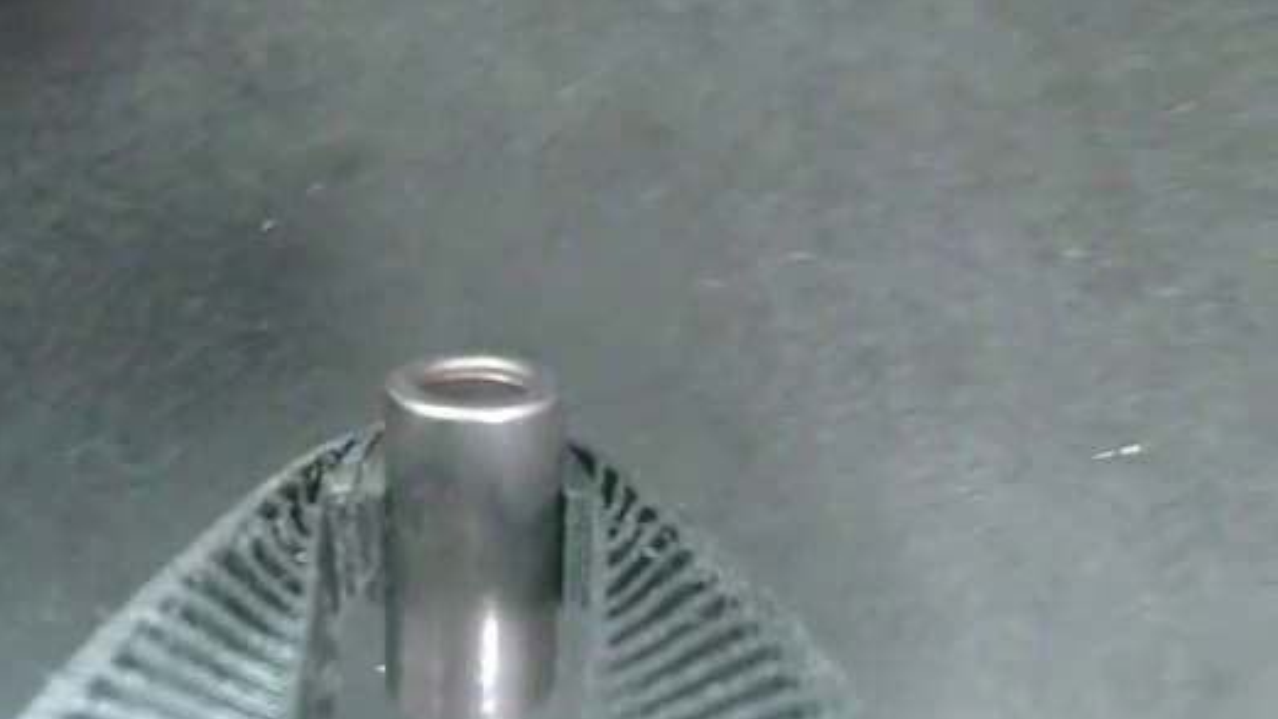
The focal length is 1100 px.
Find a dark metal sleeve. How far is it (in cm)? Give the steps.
Pixel: (472, 565)
Endpoints: (383, 544), (562, 544)
Size in pixels = 562 - 383 = 179 px
True size: about 2.0 cm
Depth = focal length * true size / size in pixels = 1100 * 2.0 / 179 = 12.3 cm
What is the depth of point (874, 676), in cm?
18.9
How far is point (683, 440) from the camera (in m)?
0.19
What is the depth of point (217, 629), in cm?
9.7
